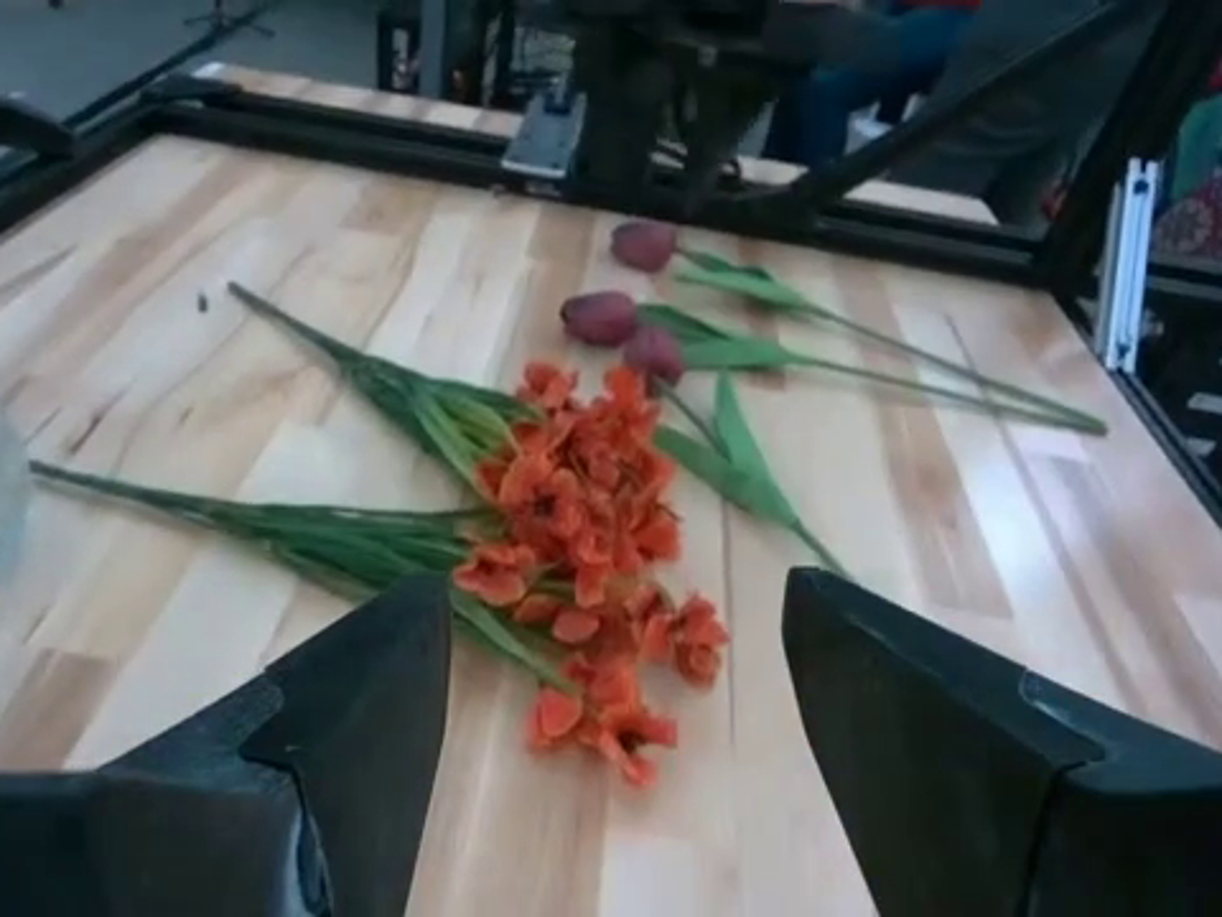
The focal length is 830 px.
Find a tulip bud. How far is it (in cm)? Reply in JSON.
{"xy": [645, 240], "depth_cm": 57.9}
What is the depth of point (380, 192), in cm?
62.0
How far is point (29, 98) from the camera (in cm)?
276.5
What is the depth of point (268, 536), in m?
0.34
